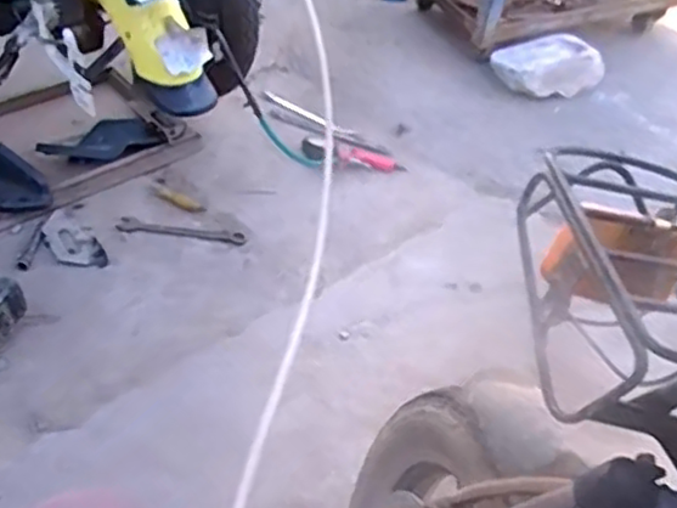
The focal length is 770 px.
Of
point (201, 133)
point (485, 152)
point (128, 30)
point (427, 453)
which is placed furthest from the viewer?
point (485, 152)

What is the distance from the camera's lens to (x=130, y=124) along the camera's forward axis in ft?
5.34

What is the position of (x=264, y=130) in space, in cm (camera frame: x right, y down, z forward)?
(-15.7, -25.2, 158.1)

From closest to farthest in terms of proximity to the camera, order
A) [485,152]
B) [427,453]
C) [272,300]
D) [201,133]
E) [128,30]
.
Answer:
[427,453] → [128,30] → [272,300] → [201,133] → [485,152]

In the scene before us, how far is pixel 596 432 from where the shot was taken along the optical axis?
65.8cm

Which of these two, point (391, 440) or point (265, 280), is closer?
point (391, 440)

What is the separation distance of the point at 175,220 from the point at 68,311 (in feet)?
1.00

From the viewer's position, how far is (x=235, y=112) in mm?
1608

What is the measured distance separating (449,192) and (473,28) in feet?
1.60

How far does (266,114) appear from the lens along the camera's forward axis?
5.380 ft

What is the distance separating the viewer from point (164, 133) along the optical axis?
160.9 cm

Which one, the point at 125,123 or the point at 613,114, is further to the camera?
the point at 613,114

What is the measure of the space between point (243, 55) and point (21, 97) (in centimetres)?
51.0

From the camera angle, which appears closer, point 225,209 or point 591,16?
point 225,209

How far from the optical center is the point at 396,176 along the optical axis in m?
1.74

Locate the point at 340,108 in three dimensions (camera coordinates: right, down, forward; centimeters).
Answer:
(-0.2, -34.4, 186.0)

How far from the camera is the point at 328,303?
1.34 m

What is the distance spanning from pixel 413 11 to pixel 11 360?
53.94 inches

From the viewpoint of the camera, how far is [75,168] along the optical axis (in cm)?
156.1

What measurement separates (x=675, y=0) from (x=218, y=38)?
1.40 metres

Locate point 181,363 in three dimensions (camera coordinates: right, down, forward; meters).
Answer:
(-0.256, 0.178, 1.220)

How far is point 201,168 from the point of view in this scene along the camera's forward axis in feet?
5.11

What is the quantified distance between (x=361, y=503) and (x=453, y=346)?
1.568ft
